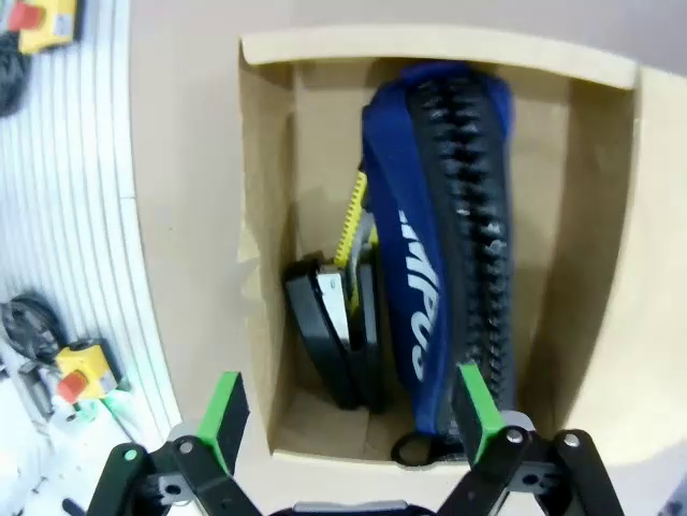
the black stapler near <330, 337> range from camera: 10in
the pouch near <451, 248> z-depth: 6in
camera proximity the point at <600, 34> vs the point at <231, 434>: the point at <231, 434>
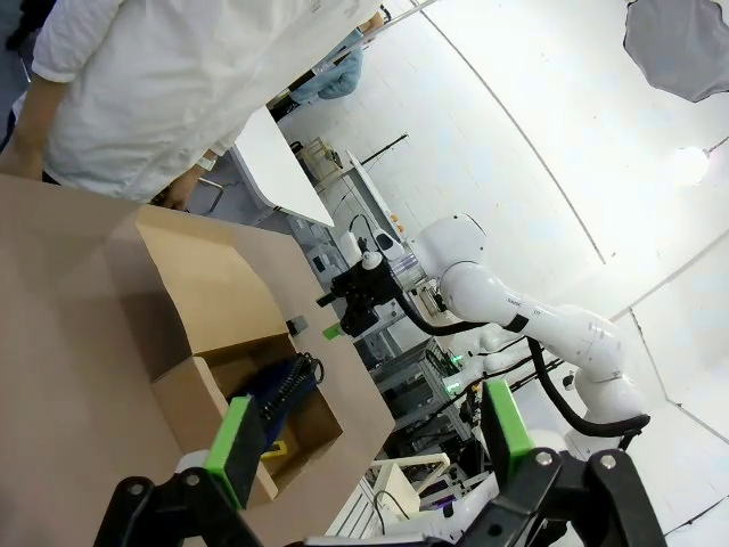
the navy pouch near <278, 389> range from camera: 20in
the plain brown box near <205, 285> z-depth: 20in
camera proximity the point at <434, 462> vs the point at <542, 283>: the point at <434, 462>
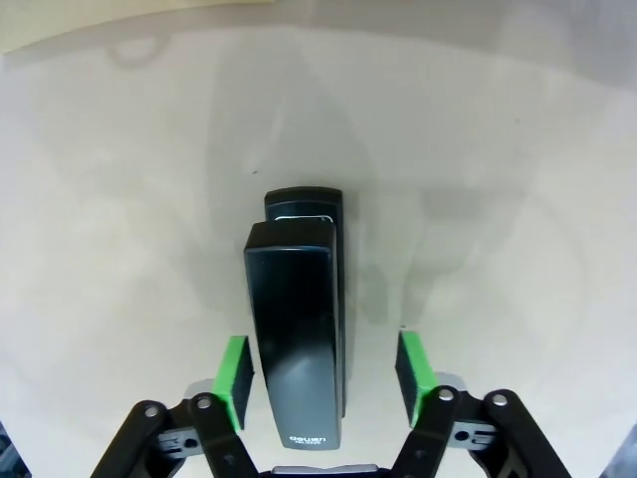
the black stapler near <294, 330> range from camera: 4in
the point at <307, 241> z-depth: 4in
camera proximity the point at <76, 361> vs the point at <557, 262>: the point at <557, 262>
